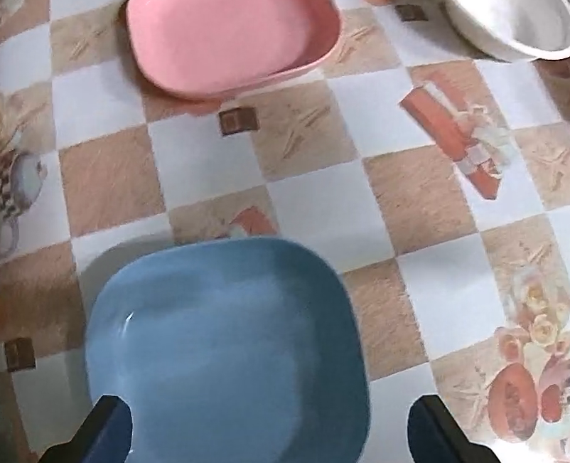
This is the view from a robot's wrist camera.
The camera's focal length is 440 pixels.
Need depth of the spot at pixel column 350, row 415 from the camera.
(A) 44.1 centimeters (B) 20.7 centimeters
(B) 20.7 centimeters
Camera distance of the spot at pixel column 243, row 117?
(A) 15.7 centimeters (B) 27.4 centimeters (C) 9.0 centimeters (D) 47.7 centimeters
(B) 27.4 centimeters
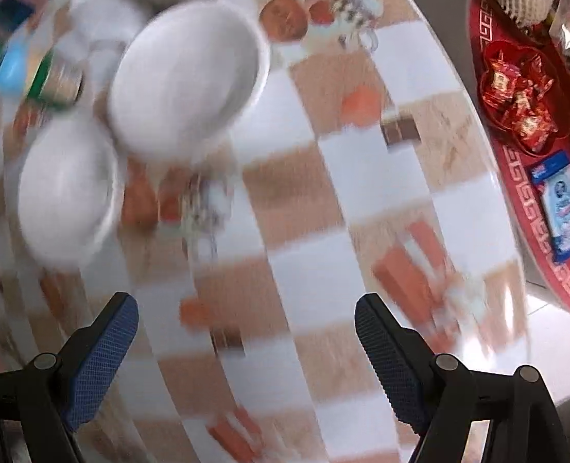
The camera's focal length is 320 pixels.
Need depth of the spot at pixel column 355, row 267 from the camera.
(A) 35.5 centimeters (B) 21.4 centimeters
(B) 21.4 centimeters
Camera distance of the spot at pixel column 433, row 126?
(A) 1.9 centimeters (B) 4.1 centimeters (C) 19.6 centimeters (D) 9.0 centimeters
(C) 19.6 centimeters
